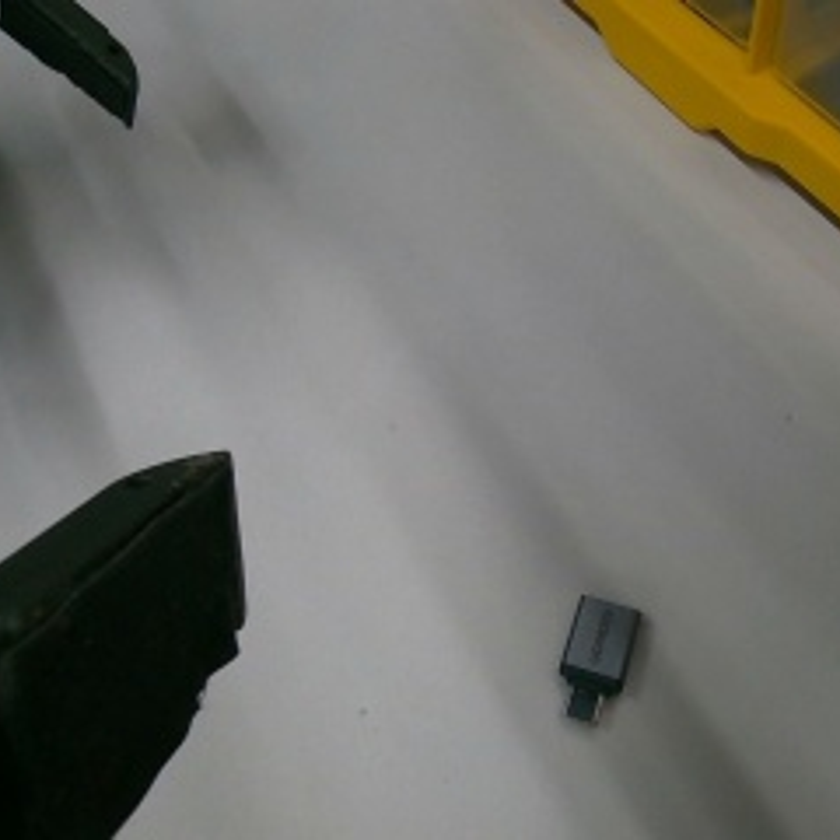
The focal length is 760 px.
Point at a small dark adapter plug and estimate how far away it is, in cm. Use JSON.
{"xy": [600, 645], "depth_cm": 16.9}
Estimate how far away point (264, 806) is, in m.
0.169
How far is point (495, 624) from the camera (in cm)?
18.2
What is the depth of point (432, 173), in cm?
25.3
